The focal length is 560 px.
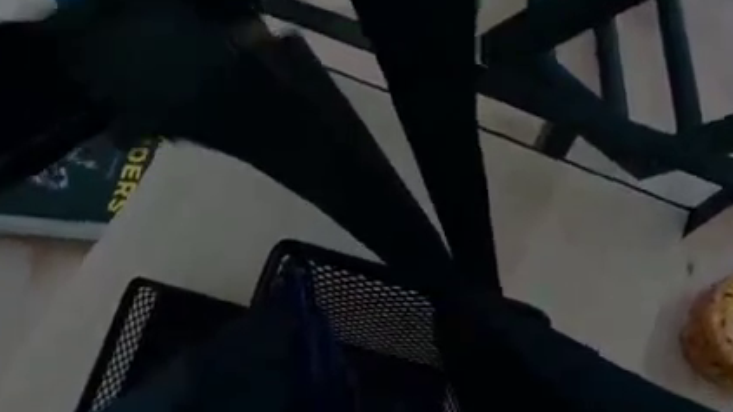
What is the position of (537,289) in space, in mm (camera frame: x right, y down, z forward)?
(96, 48, 331)

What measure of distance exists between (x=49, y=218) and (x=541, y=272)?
0.309 metres

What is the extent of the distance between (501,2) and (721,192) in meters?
0.181

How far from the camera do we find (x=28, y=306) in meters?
0.334

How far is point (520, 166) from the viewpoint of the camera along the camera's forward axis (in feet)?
1.172

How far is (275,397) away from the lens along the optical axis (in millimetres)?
81

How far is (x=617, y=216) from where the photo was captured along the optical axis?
344 millimetres

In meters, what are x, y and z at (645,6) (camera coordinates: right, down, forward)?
(0.183, -0.132, 0.393)

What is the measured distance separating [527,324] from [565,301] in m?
0.258

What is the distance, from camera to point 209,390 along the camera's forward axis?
0.207 feet

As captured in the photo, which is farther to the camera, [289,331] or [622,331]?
[622,331]

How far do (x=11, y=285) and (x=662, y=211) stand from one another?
40.1cm

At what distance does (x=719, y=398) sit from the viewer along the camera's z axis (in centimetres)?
30.9

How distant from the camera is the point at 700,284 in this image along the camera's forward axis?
0.329 m

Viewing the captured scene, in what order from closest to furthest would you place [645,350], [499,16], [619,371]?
[619,371] < [645,350] < [499,16]

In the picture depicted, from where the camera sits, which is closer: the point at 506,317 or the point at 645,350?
the point at 506,317

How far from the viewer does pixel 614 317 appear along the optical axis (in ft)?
1.063

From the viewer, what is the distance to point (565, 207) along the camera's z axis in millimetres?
347

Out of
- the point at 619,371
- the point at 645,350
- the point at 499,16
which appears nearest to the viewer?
the point at 619,371

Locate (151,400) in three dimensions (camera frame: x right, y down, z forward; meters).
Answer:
(-0.024, 0.022, 0.060)

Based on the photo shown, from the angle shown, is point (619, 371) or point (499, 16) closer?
point (619, 371)

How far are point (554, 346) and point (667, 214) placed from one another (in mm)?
302

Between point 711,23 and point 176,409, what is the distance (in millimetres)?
430
